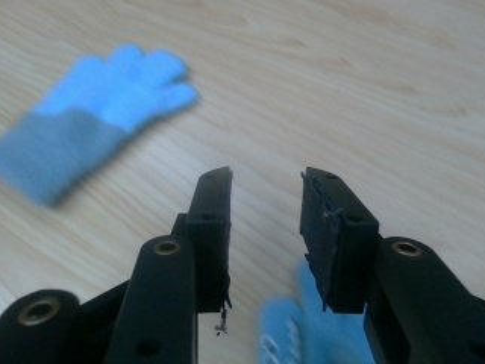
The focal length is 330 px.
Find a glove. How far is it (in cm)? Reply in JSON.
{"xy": [125, 90], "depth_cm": 20.7}
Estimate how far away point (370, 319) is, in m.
0.071
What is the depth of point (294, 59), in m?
0.235
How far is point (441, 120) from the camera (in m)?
0.208
